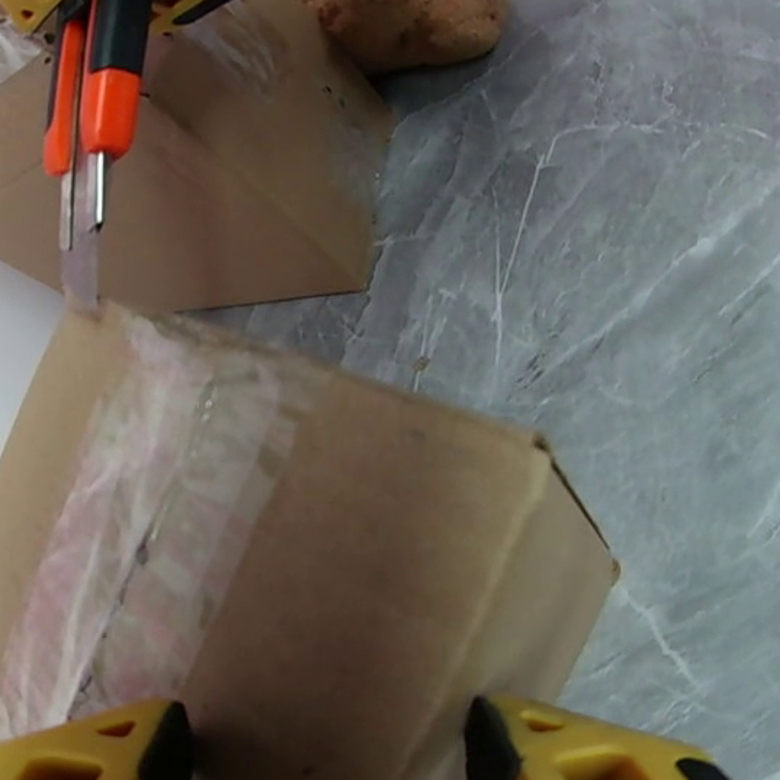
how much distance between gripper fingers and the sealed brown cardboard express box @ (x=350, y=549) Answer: Estimated at 2.9 centimeters.
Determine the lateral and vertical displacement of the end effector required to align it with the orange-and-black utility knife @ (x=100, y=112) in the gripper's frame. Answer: 5.5 centimeters left and 9.2 centimeters up.
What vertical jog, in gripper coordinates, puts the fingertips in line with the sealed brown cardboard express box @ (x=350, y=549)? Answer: The gripper should go 2.6 centimeters up.
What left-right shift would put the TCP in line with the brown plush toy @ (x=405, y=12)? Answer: 3.6 centimeters right, roughly.
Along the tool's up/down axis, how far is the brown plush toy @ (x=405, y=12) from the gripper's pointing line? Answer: Roughly 15.2 centimeters up.
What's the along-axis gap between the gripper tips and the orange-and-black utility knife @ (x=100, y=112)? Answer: About 8.0 centimeters, forward only.
